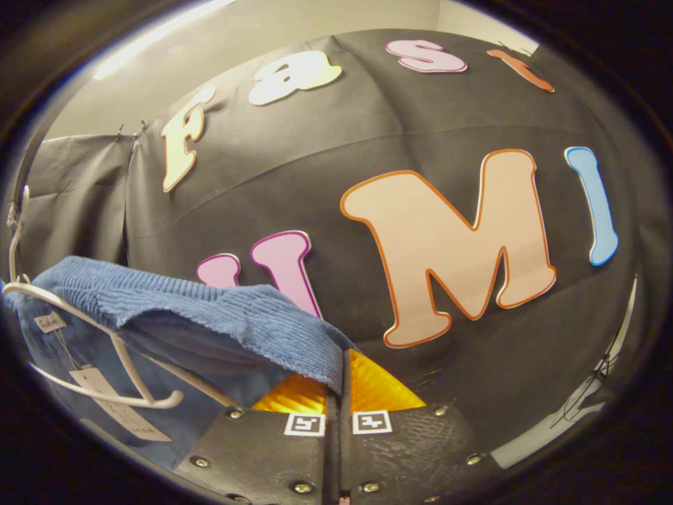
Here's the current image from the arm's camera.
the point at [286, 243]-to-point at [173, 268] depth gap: 9.4 cm
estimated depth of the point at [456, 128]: 30.8 cm
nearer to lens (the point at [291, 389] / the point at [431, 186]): The point at [291, 389]
